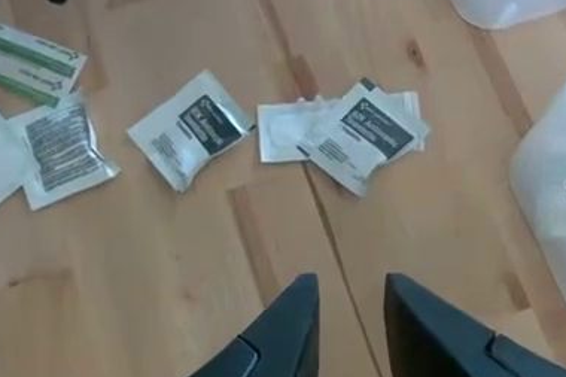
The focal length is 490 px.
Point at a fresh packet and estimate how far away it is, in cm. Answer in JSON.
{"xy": [197, 124], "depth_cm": 26.7}
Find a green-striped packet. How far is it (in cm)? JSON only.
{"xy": [32, 66], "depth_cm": 27.3}
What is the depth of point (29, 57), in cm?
27.5
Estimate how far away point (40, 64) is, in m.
0.27
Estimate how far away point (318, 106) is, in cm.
27.3
